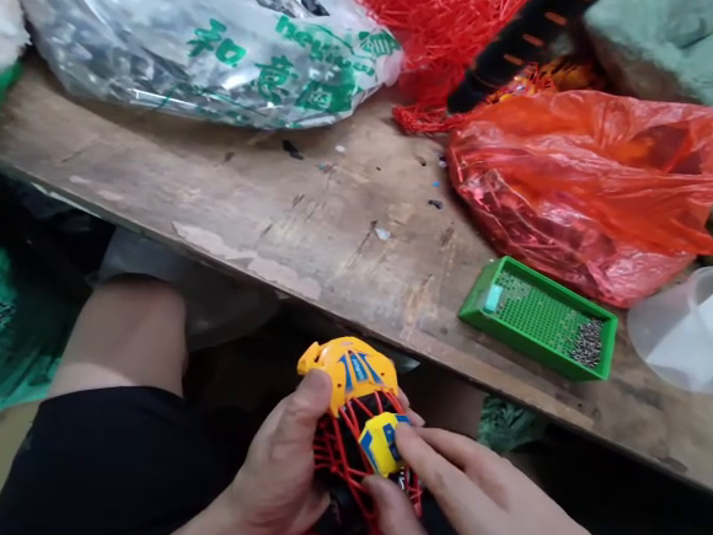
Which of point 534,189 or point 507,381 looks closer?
point 507,381

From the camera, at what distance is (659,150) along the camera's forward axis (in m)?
0.491

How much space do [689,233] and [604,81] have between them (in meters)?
0.407

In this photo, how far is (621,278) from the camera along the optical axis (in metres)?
0.384

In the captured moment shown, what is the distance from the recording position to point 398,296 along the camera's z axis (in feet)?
1.090

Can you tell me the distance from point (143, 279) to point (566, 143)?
1.648 feet

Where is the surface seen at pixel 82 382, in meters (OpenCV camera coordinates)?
(-0.263, 0.147, 0.379)

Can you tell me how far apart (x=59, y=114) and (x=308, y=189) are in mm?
209

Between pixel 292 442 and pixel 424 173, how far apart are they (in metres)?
0.358

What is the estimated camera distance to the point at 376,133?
1.424ft

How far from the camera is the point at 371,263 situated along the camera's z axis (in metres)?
0.341

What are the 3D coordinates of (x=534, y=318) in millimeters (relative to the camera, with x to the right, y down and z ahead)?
(164, 62, 359)

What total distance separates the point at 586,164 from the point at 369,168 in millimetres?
201

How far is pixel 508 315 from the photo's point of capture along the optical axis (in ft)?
1.146

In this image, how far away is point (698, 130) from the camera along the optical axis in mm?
369

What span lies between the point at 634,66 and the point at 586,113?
0.186m

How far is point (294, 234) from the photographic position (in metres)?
0.329

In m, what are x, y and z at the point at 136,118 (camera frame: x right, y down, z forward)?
(-0.191, -0.171, 0.335)

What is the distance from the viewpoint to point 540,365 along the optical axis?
0.348 m
